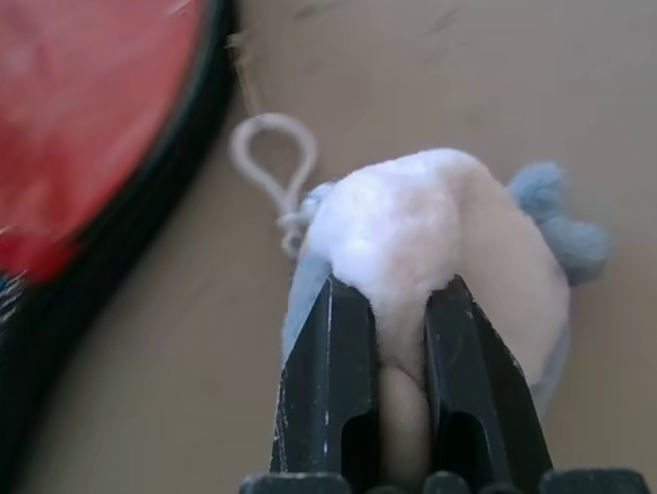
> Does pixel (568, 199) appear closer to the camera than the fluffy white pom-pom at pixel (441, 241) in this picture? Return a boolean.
false
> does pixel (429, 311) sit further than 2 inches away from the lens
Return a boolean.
true
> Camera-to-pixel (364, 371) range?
The depth of pixel (364, 371) is 3 inches.
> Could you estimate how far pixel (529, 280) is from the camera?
From where the picture was taken, pixel (529, 280) is about 5 inches away.
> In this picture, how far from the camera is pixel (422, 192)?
The range from the camera to pixel (422, 192) is 4 inches.
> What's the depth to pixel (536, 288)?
Judging by eye, pixel (536, 288) is 5 inches from the camera.
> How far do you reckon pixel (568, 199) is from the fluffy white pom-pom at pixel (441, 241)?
distance from pixel (568, 199) to the fluffy white pom-pom at pixel (441, 241) is roughly 3 inches
